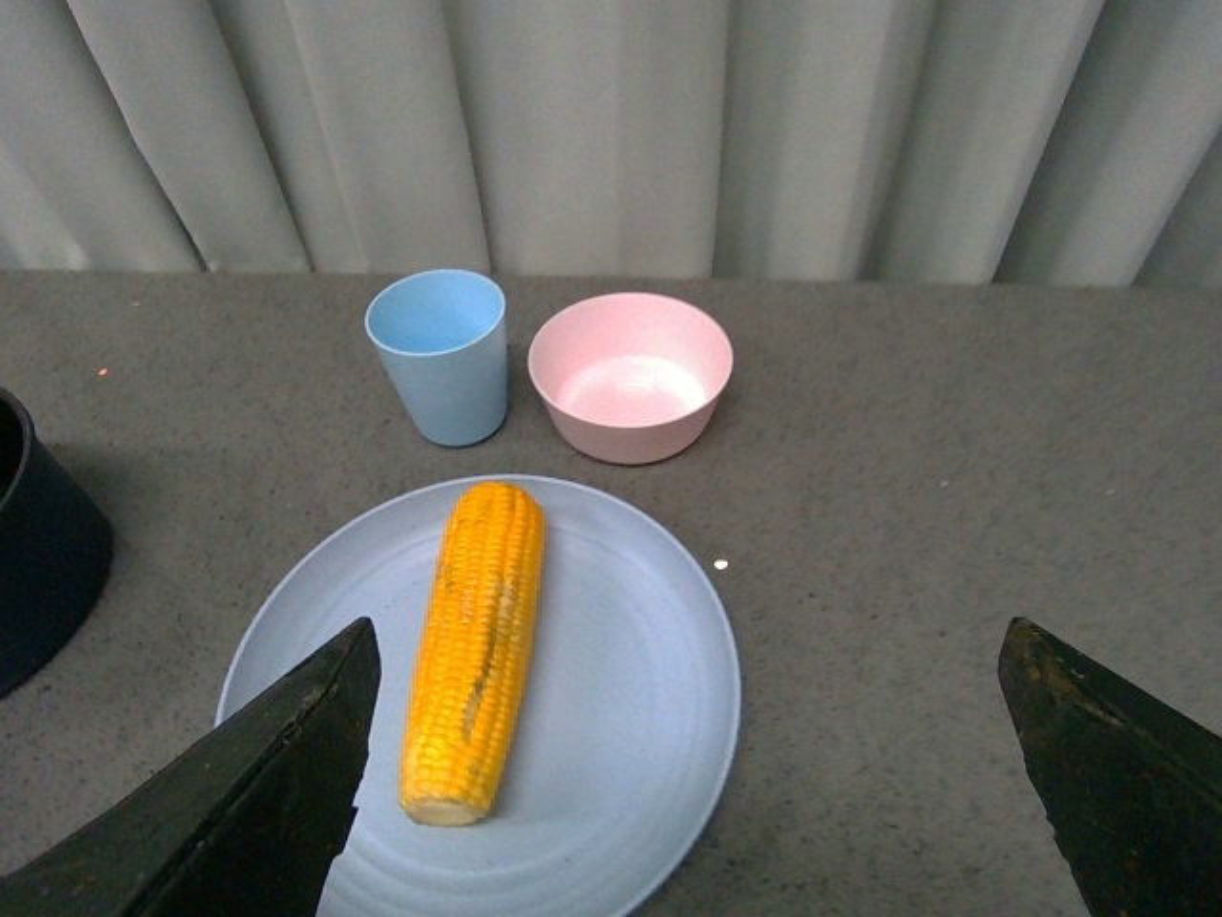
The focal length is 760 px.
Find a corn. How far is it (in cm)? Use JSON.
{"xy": [478, 640], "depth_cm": 31.4}
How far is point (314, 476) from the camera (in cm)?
44.7
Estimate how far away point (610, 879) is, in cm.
28.8
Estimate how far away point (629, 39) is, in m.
0.45
